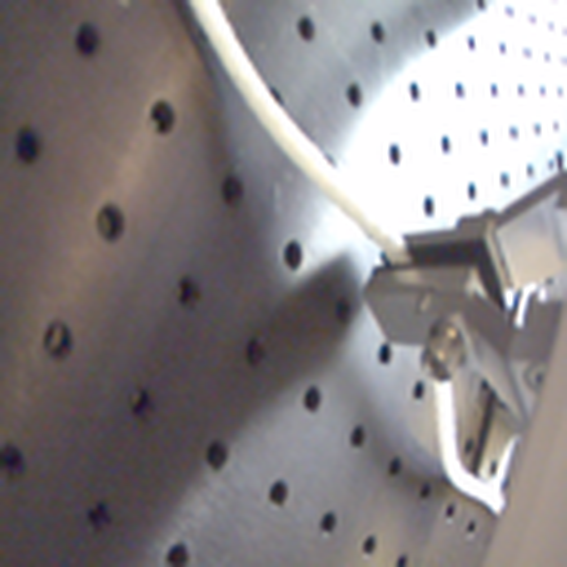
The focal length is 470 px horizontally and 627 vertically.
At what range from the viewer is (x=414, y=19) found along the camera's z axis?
172 millimetres

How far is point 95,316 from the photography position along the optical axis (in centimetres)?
10.4

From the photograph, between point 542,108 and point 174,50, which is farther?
point 542,108

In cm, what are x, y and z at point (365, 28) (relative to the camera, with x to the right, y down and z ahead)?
(2.8, -6.9, 15.5)

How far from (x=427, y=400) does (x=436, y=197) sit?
63mm

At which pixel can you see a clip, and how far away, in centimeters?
(445, 276), 11.4 centimeters

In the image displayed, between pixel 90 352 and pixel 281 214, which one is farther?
pixel 281 214

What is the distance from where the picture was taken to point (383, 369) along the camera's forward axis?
0.542 feet

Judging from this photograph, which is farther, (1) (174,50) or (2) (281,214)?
(2) (281,214)

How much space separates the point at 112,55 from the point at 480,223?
0.10 metres

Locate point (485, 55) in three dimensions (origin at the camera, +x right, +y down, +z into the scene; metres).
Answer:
(0.098, -0.086, 0.206)

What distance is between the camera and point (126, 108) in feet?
0.35

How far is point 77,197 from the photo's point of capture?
0.331 ft

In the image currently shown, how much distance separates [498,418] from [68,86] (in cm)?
21.3

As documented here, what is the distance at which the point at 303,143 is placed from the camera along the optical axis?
12.3 cm

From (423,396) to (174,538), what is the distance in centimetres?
10.8

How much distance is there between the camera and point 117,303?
0.11 meters

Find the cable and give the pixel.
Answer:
[290, 121]

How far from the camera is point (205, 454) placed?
124 millimetres
